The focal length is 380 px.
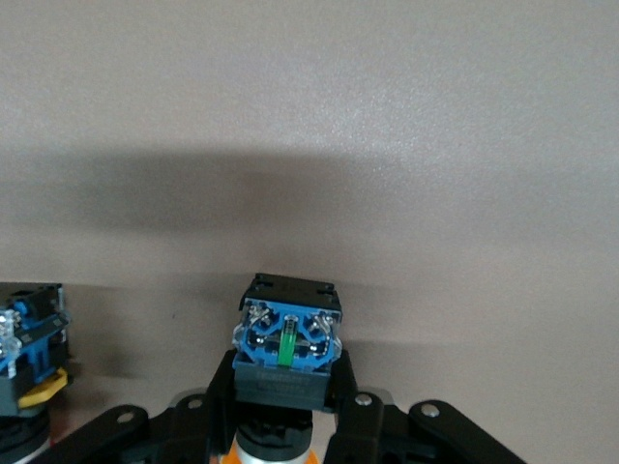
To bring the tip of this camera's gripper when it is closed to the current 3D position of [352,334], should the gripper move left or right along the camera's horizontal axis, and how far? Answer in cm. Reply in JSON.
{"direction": "right", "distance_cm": 2.8}

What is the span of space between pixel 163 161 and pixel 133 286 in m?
0.052

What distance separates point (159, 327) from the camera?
0.155m

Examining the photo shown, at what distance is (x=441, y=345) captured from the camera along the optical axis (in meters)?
0.162

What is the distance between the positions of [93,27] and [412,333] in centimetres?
17.0

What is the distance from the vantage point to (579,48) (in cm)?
13.9

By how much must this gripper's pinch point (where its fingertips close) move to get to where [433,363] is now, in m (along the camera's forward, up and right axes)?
(0.000, 0.002, 0.065)

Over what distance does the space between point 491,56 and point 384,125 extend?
0.154 feet

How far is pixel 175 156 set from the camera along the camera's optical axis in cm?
14.2

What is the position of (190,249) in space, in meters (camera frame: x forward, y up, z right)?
(0.149, -0.007, -0.049)

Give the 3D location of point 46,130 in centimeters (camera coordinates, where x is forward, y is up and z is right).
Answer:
(13.8, 3.8, -9.9)

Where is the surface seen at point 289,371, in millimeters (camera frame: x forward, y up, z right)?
(130, -48, -8)

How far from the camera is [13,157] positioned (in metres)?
0.139

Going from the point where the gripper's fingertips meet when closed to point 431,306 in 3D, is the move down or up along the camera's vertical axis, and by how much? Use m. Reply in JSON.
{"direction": "up", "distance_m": 0.029}

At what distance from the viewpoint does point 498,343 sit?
16.3cm

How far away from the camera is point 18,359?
13.1cm

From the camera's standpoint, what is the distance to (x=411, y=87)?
5.52 inches

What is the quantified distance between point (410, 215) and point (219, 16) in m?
0.103

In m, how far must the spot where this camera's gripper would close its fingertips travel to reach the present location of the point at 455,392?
0.076

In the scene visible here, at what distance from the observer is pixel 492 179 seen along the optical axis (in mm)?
148

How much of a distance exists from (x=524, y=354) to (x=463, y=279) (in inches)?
1.84

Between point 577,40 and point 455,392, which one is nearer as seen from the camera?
point 577,40

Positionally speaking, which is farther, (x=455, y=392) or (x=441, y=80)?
(x=455, y=392)

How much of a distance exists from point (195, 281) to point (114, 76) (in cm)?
8.3
